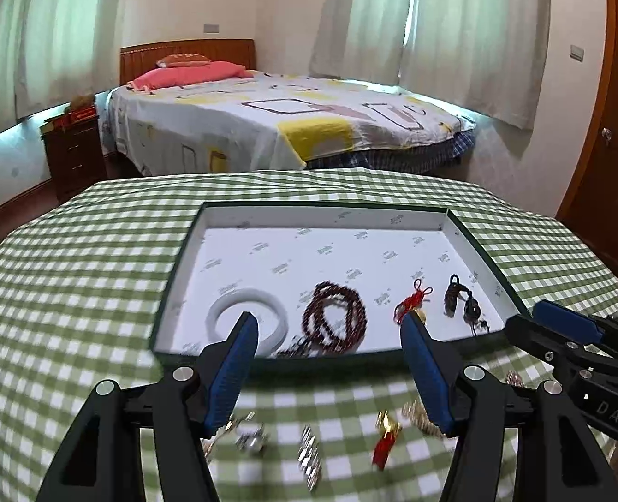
Q: Would you say point x=218, y=122 or the tray at pixel x=321, y=214 is farther from the camera?
A: point x=218, y=122
Q: Estimate the camera's range to point x=204, y=197. In inches, please. Leave out the unit.
A: 16.0
Q: Can you tell how far point x=194, y=191 is from the camera, in inches? Leave out the unit.
A: 16.6
